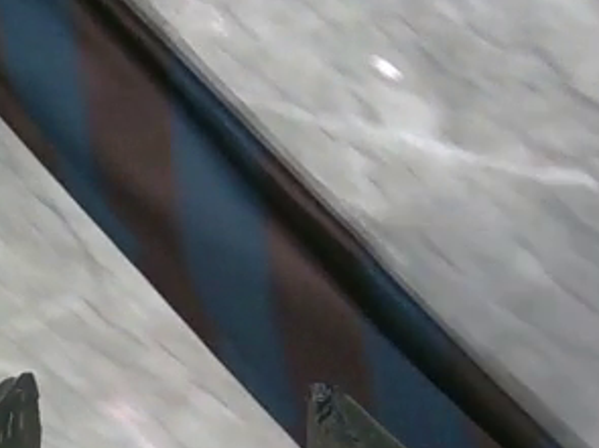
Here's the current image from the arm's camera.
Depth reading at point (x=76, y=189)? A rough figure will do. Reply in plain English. It's 9 in away.
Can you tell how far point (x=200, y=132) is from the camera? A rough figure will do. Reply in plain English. 8 in or so.
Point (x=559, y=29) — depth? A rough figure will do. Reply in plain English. About 7 in from the camera.
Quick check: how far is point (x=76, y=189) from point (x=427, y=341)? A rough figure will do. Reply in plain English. Around 4 in.
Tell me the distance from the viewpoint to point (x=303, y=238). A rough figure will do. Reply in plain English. It's roughly 8 in from the lens.
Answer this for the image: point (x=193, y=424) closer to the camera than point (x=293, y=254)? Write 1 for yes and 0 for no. 0
